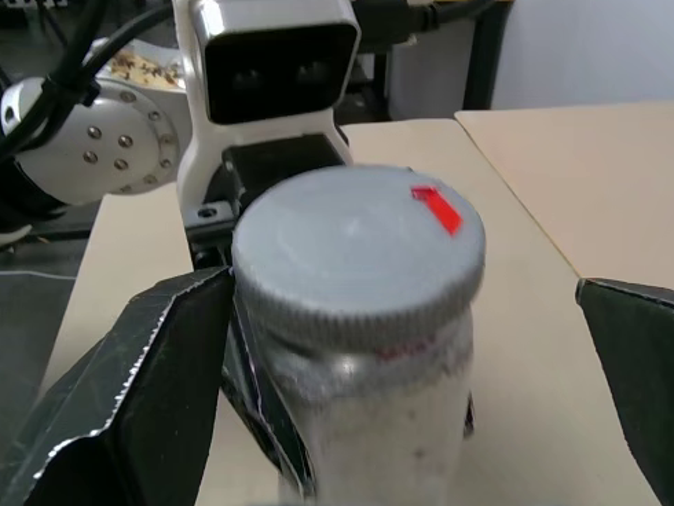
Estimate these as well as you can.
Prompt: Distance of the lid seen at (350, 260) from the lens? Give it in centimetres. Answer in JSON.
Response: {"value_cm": 9.1}

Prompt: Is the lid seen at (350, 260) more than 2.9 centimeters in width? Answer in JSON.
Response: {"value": true}

